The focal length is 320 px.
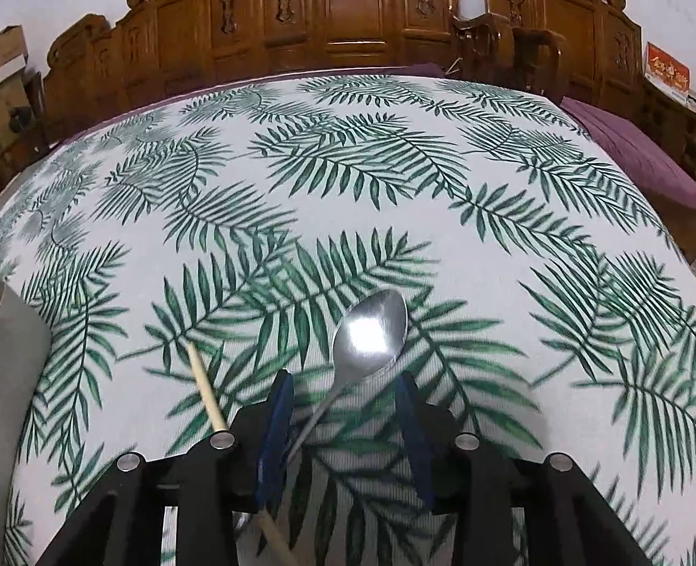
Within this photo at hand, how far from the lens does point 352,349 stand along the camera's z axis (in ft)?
0.442

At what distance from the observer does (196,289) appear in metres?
0.169

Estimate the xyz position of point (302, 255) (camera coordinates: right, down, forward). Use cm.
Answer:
(-2.6, -1.6, 18.0)

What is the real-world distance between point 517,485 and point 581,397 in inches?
3.29

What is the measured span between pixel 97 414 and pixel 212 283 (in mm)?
102

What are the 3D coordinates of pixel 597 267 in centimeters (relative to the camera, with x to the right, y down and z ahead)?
(16.4, -1.3, 16.4)

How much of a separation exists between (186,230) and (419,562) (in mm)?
234

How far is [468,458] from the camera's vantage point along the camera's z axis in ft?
0.227

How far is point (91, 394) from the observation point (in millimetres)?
127

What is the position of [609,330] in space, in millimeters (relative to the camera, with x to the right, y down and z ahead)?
(146, 24, 134)

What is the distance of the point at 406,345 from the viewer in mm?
140

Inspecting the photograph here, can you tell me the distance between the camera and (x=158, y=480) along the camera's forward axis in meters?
0.063

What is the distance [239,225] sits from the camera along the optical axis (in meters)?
0.203

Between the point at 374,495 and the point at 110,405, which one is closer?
the point at 374,495

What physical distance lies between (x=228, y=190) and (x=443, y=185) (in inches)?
6.45

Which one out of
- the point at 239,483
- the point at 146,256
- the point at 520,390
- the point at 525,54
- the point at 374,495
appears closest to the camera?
the point at 239,483

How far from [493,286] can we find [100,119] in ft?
5.842

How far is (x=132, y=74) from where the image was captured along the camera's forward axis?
95.5 centimetres

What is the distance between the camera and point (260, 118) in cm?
33.9

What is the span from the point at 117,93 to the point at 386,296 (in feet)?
5.410

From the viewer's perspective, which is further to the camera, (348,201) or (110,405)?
(348,201)

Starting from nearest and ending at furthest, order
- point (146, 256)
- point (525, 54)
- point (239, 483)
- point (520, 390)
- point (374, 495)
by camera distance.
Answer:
point (239, 483)
point (374, 495)
point (520, 390)
point (146, 256)
point (525, 54)

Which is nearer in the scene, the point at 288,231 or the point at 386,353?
the point at 386,353
